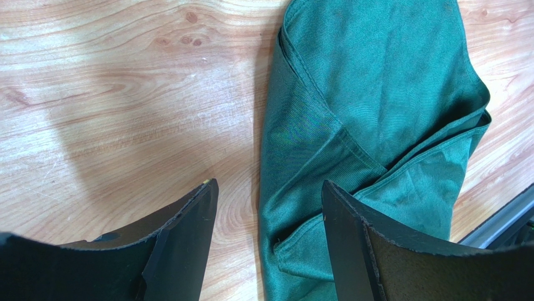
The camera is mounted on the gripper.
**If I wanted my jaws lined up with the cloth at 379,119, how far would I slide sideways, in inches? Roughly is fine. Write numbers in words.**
Right by three inches.

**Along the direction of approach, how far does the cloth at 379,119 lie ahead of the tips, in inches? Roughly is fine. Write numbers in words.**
Three inches.

